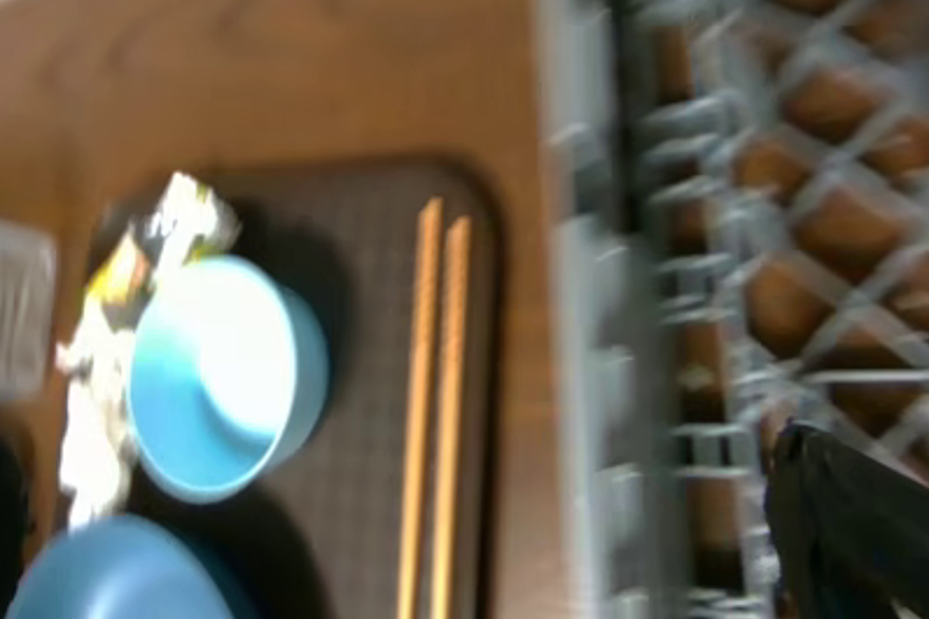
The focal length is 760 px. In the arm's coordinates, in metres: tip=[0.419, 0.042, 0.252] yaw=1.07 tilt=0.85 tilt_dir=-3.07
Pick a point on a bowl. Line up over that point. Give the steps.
Bowl: at (229, 374)
Spot straight below the gripper: (712, 443)
Offset right in the image ≈ -0.262 m
Offset up in the image ≈ 0.032 m
Image right, in the arm's axes = (cos(yaw), sin(yaw)) = (cos(1.07), sin(1.07)) = (0.480, 0.877)
Image up, in the arm's axes = (-sin(yaw), cos(yaw)) = (-0.877, 0.480)
Move = offset right * image right + offset up * image up = -0.262 * (0.480, 0.877) + 0.032 * (-0.877, 0.480) = (-0.154, -0.214) m
New position = tip + move = (0.419, 0.042) + (-0.154, -0.214) = (0.265, -0.172) m
Distance to move = sqrt((-0.154)^2 + (-0.214)^2) = 0.264 m
Lined up before moving (within 0.02 m)? 0.264 >= 0.02, so no
